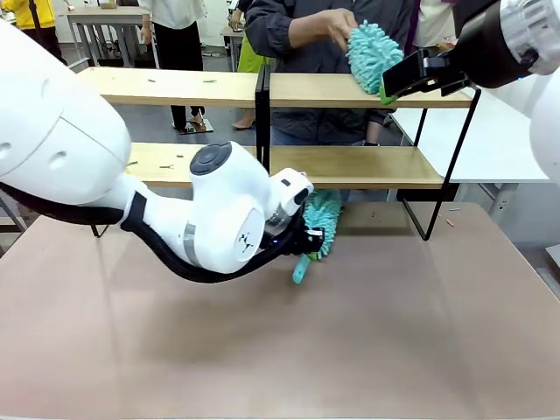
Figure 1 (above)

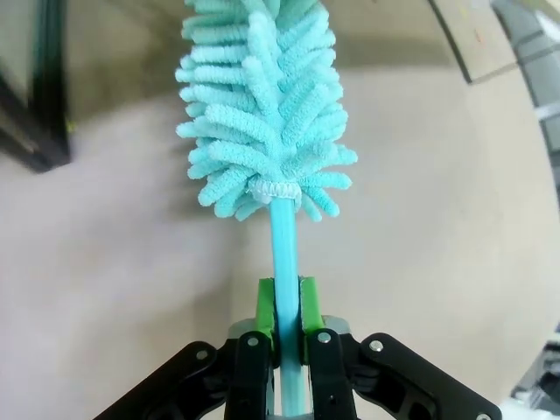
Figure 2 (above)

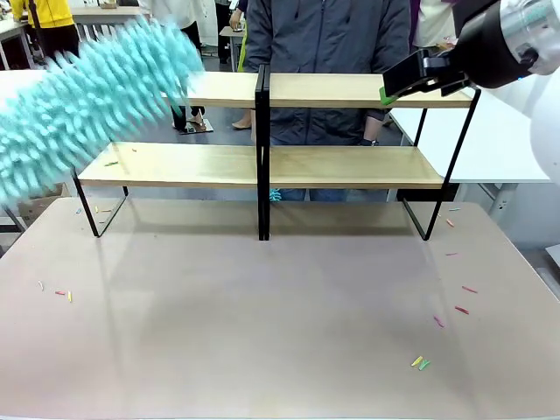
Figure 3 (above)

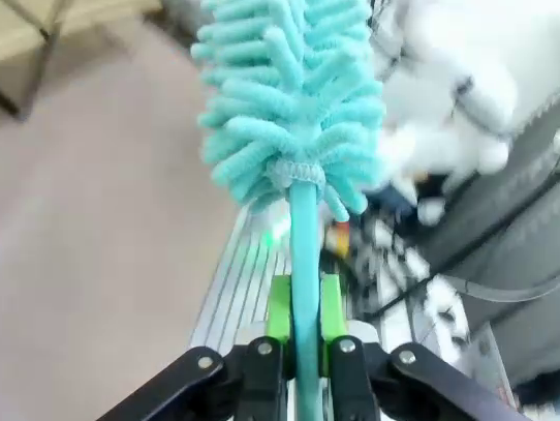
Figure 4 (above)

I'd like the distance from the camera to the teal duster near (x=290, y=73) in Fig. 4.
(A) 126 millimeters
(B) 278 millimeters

(A)

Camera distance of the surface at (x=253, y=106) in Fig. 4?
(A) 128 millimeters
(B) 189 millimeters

(A)

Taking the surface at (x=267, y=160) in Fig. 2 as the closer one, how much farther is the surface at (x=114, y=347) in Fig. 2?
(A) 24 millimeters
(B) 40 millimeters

(B)

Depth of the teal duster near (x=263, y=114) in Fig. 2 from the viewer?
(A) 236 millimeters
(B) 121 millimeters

(B)

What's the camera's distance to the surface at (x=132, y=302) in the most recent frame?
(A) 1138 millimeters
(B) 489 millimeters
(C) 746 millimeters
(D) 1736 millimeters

(B)

